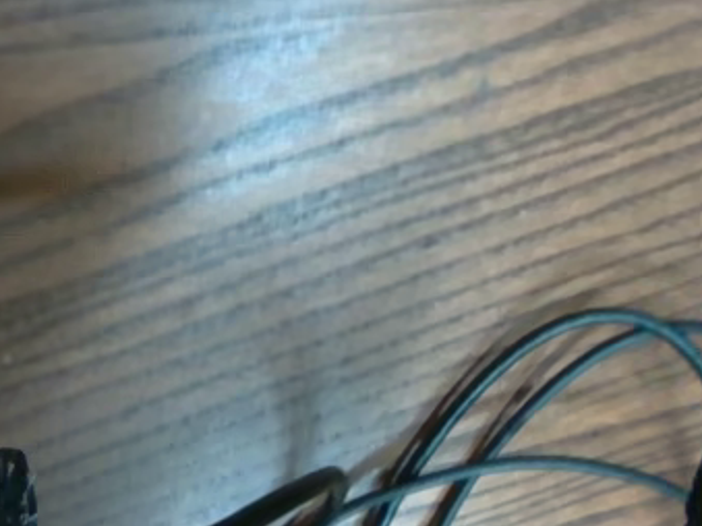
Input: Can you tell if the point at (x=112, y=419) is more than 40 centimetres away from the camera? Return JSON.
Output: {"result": false}
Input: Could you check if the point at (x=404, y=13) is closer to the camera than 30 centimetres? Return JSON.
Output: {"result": true}
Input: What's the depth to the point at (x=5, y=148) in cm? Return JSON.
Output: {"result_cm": 14.8}
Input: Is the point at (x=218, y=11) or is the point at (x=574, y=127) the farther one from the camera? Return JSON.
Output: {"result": "point at (x=574, y=127)"}
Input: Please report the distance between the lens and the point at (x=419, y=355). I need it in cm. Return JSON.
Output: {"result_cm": 18.6}
